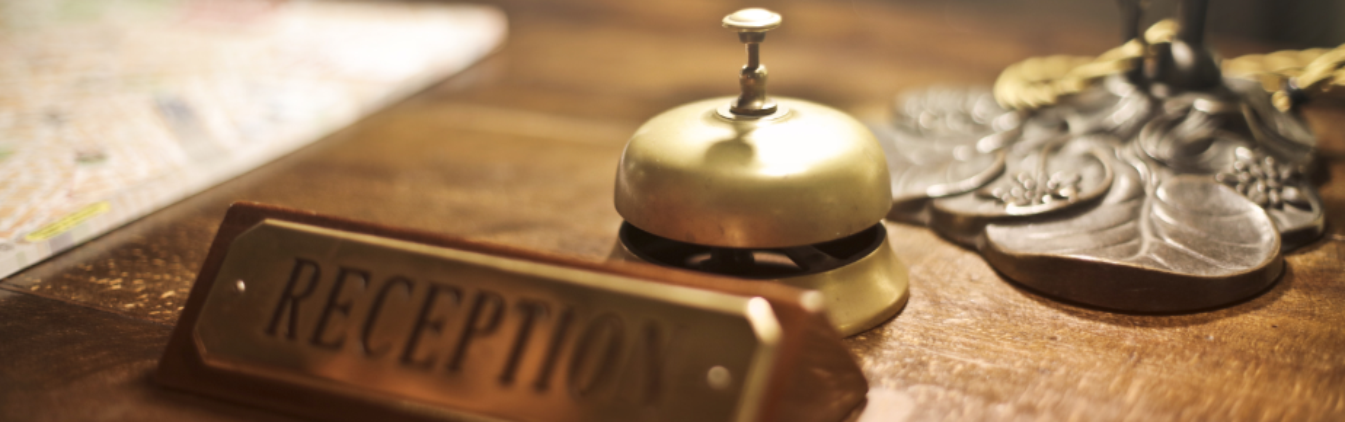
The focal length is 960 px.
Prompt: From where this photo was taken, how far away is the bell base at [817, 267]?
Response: 0.275 m

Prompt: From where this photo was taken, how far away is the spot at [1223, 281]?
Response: 0.284 m

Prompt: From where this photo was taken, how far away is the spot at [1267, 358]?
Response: 0.264 m

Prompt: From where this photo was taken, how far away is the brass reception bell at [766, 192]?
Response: 0.252 m

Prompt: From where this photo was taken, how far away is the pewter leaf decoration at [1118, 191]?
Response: 0.331 m

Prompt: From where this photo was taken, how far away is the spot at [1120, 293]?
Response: 0.289 m

